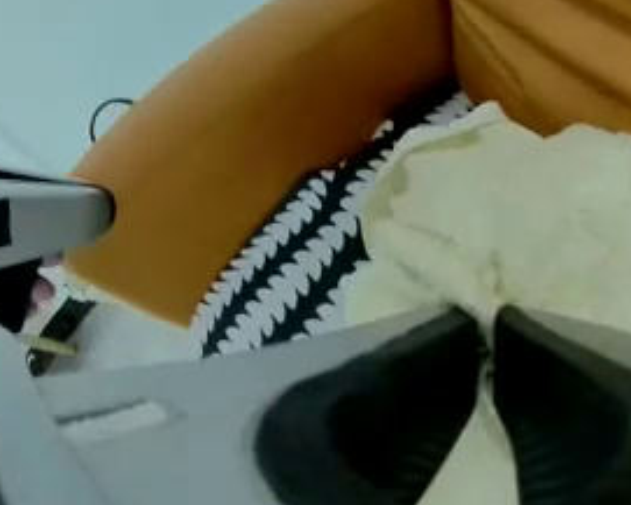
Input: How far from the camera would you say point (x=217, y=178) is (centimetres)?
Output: 35.3
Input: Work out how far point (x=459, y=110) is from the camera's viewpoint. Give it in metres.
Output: 0.333
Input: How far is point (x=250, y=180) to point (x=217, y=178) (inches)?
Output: 1.2
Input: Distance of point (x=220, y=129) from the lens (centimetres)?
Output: 32.3
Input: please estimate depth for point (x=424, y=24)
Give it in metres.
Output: 0.306
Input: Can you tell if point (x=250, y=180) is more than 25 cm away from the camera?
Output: yes
